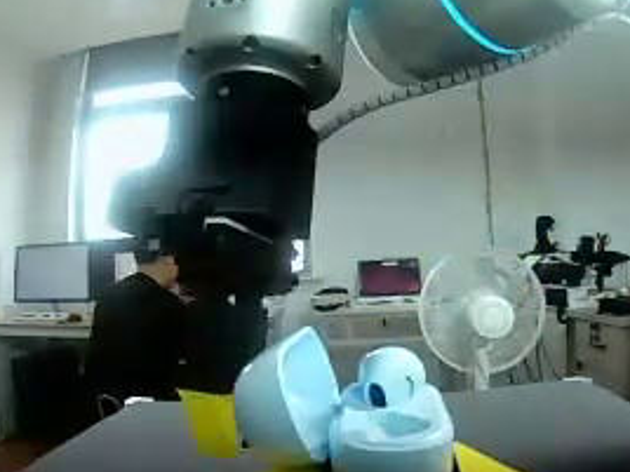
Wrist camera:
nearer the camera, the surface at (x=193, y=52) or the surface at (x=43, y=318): the surface at (x=193, y=52)
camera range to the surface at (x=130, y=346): 5.1 ft
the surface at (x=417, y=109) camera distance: 9.0 ft
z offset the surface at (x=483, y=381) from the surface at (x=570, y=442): 2.3 ft
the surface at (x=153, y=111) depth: 10.0 ft
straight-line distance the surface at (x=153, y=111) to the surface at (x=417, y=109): 5.5 ft
